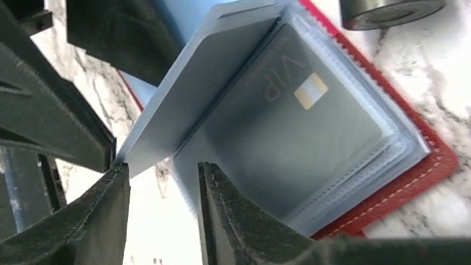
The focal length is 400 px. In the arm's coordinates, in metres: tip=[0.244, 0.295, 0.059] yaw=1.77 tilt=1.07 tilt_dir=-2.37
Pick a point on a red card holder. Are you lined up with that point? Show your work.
Red card holder: at (439, 163)
Spot straight below the gripper: (228, 160)
Offset right in the image ≈ 0.080 m
Offset up in the image ≈ 0.005 m
Image right, in the arm's axes = (cos(yaw), sin(yaw)) = (cos(1.77), sin(1.77)) = (-0.198, 0.980)
Image up, in the arm's axes = (-sin(yaw), cos(yaw)) = (-0.980, -0.198)
Move = offset right * image right + offset up * image up = 0.080 * (-0.198, 0.980) + 0.005 * (-0.980, -0.198) = (-0.021, 0.077) m
Target = tip + move = (0.244, 0.295) + (-0.021, 0.077) = (0.223, 0.372) m
Length of the move = sqrt((-0.021)^2 + 0.077^2) = 0.080 m
Lined up (within 0.02 m)? 0.080 >= 0.02, so no
